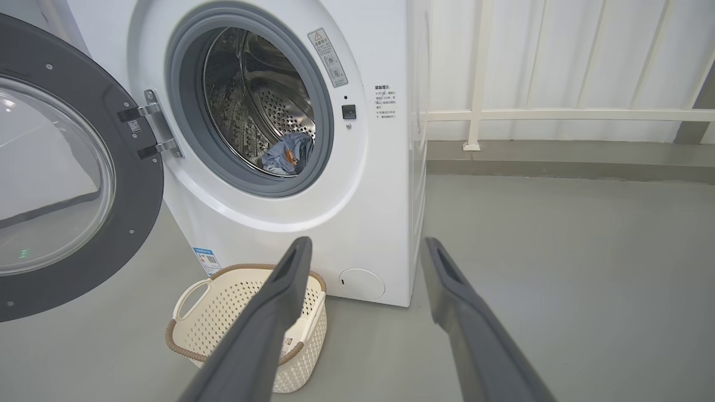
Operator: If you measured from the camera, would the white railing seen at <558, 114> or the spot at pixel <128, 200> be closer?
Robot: spot at pixel <128, 200>
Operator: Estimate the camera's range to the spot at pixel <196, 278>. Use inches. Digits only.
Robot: 30.8
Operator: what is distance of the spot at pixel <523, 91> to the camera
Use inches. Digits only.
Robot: 41.1
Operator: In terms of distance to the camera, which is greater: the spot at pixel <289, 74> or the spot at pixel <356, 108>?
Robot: spot at pixel <289, 74>
